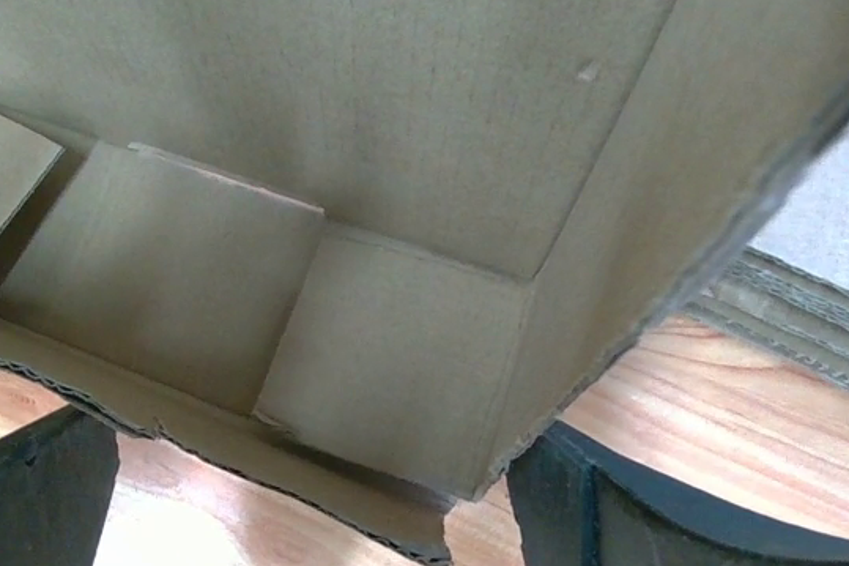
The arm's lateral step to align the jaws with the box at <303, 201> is 2 millimeters to the left.
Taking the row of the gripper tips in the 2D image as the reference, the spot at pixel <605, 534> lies below it.
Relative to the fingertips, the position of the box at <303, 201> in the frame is higher.
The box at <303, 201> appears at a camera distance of 157 millimeters.
